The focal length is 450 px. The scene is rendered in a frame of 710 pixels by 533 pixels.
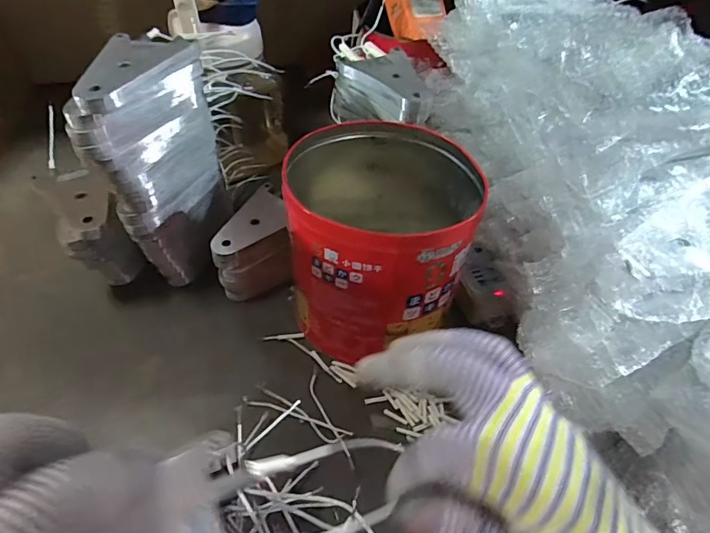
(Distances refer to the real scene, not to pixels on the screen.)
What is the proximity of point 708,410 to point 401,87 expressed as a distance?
1.044 feet

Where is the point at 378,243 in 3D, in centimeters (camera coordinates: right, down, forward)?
(1.5, -1.5, 29.5)

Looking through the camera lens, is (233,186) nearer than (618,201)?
No

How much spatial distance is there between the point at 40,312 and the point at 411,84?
16.01 inches

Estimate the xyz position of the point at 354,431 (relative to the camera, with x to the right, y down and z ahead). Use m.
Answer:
(-0.001, 0.130, 0.355)

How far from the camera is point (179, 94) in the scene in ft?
1.158

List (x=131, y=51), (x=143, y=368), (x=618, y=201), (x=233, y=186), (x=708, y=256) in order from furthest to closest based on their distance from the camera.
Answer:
(x=233, y=186) > (x=143, y=368) > (x=131, y=51) > (x=618, y=201) > (x=708, y=256)

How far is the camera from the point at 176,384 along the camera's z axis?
38.9cm

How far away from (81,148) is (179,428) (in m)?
0.221

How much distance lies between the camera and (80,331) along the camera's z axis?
1.368ft

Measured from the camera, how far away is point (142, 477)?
0.158 meters

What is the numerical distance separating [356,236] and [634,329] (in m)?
0.175

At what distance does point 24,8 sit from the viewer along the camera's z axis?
2.084 feet

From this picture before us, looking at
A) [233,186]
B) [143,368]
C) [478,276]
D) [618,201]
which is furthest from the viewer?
[233,186]

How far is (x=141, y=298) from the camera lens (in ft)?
1.476

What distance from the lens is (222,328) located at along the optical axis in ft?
1.421

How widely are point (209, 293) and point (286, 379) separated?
0.133m

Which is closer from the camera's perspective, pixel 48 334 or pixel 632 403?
pixel 632 403

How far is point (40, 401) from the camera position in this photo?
367mm

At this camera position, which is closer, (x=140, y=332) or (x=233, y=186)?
(x=140, y=332)

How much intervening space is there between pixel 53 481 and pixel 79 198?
319mm

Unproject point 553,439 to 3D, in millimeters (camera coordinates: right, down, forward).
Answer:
(81, 70, 184)

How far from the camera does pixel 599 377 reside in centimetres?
27.2
